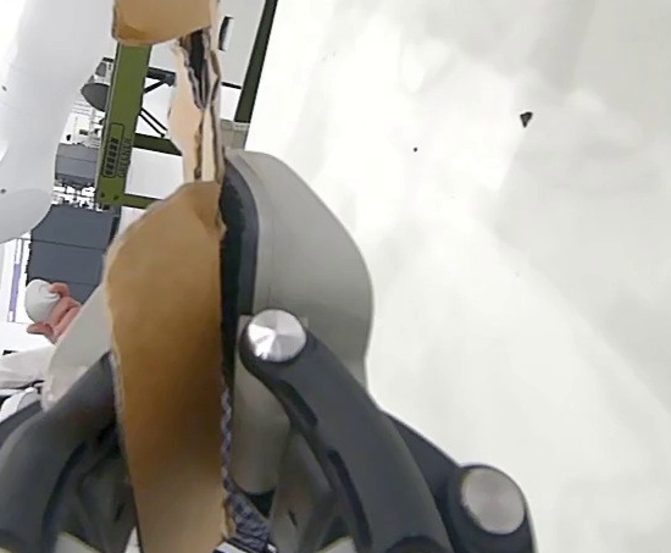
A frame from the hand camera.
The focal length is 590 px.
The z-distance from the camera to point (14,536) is 6.2 cm.
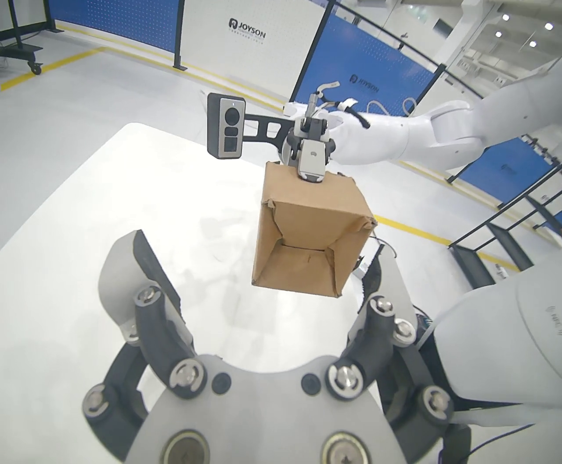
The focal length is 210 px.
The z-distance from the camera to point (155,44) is 222.2 cm.
